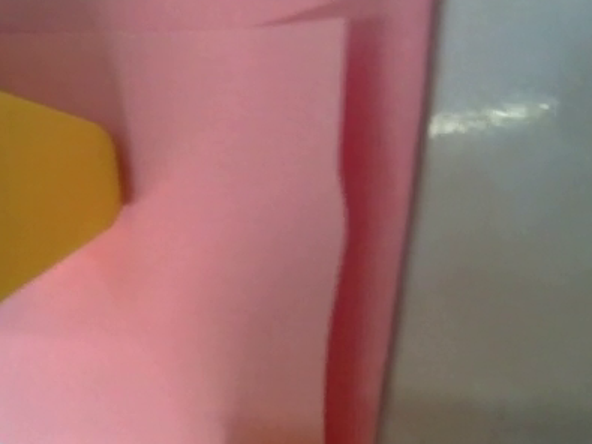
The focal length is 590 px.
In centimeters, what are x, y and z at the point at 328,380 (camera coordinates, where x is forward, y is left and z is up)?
(8.1, -0.5, -2.2)

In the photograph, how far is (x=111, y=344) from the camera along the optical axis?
0.337 ft

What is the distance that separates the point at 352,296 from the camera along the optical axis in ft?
0.25

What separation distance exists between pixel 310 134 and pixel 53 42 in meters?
0.05

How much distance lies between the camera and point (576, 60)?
6.1 centimetres

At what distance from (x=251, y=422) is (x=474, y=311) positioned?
40mm

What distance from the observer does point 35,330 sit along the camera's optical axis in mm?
114

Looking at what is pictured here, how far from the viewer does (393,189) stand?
0.07 meters

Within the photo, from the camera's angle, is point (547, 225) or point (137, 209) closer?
point (547, 225)

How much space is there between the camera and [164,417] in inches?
3.92

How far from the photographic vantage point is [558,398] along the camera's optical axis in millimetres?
67

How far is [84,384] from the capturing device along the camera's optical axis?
0.11 metres

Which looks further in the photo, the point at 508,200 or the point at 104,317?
the point at 104,317

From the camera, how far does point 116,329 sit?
10.1 centimetres

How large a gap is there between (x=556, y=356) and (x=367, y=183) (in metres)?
0.03

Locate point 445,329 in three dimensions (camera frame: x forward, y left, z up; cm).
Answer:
(7.2, -1.8, -1.3)

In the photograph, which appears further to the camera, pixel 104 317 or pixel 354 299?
pixel 104 317

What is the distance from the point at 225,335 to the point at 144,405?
0.084ft

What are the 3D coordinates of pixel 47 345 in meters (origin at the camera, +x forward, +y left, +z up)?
(0.113, 0.050, -0.025)

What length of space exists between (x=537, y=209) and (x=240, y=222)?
1.50 inches
